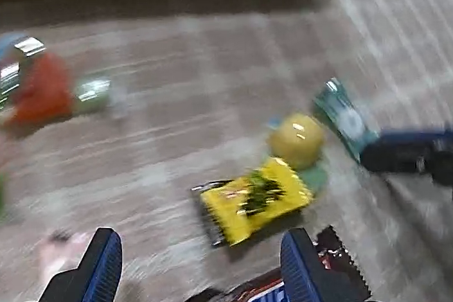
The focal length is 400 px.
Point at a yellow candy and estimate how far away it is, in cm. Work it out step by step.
Pixel: (296, 141)
Edges: (278, 126), (319, 154)
Span in the image = √((319 − 278)² + (154 − 126)²) = 50 px
Actual span ≈ 2.6 cm
Distance = focal length × actual span ÷ span in the image = 400 × 2.6 ÷ 50 = 20.8 cm
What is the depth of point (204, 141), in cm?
19.9
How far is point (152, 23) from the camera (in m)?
0.22
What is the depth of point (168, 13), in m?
0.23
